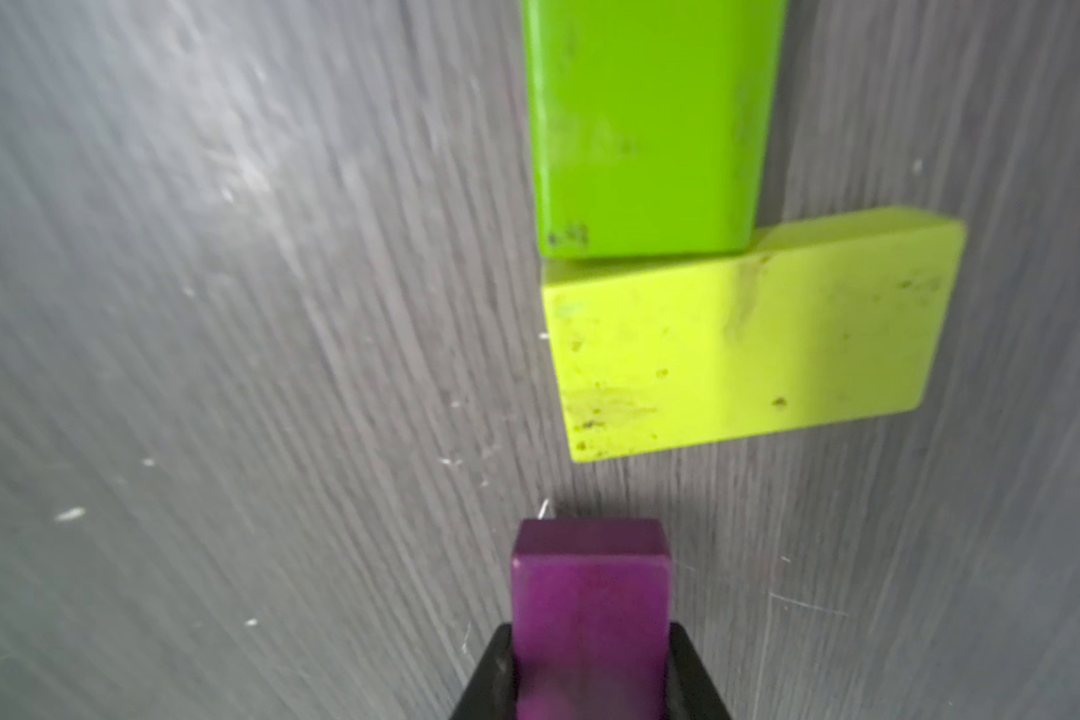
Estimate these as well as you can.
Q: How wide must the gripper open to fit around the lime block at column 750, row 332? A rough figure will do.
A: My estimate is 3 centimetres.
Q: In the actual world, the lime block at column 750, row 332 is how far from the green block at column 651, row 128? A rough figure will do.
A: My estimate is 3 centimetres.
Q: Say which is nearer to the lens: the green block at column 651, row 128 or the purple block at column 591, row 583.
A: Looks like the green block.
